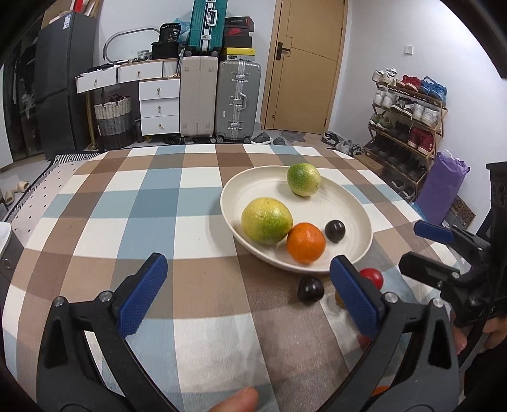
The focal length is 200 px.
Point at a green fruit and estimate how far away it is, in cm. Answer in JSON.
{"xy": [303, 177], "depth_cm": 26.4}
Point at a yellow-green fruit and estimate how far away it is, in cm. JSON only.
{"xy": [266, 219], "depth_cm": 17.9}
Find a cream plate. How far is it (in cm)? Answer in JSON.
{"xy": [331, 203], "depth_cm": 28.6}
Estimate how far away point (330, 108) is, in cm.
216.6
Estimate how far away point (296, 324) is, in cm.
13.8
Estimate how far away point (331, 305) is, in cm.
15.3
